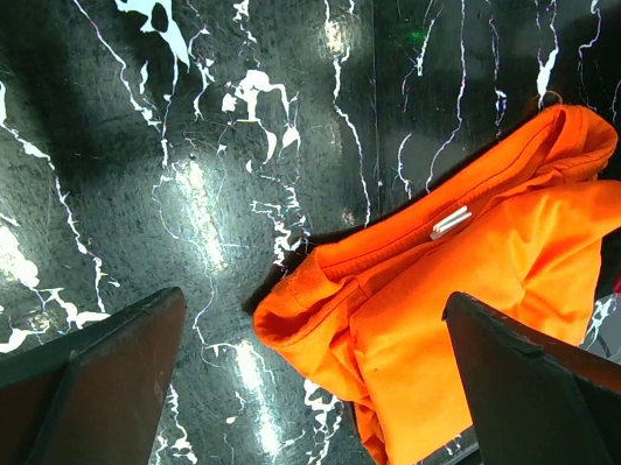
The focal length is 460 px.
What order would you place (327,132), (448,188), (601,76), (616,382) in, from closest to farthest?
(616,382) < (327,132) < (448,188) < (601,76)

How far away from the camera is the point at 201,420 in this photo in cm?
26.7

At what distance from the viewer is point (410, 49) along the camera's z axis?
8.95 inches

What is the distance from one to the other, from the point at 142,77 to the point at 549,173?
0.238m

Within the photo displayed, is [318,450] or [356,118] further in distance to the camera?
[318,450]

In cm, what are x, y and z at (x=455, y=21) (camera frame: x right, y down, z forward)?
(7.5, -10.9, 23.3)

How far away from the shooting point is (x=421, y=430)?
11.65 inches

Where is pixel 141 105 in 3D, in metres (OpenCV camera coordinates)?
(-0.067, -0.051, 0.183)

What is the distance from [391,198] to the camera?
26.3 cm

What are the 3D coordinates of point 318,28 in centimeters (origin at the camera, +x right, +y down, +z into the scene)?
(0.3, -9.1, 20.2)

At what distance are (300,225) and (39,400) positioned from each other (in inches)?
6.89

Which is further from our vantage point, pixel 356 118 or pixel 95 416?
pixel 356 118

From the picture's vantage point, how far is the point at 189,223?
213 millimetres

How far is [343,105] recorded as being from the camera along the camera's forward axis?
8.81 inches

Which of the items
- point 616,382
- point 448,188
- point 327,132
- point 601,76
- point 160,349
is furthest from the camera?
point 601,76

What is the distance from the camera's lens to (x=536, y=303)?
31.2 centimetres

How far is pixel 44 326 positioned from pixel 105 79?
0.365ft

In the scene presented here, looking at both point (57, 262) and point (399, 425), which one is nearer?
point (57, 262)

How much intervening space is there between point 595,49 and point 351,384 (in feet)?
0.872

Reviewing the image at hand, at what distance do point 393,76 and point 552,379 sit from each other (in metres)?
0.183

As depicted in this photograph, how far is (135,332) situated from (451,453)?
41.7cm

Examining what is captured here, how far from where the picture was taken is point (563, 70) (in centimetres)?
28.4

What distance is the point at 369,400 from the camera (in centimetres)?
28.2
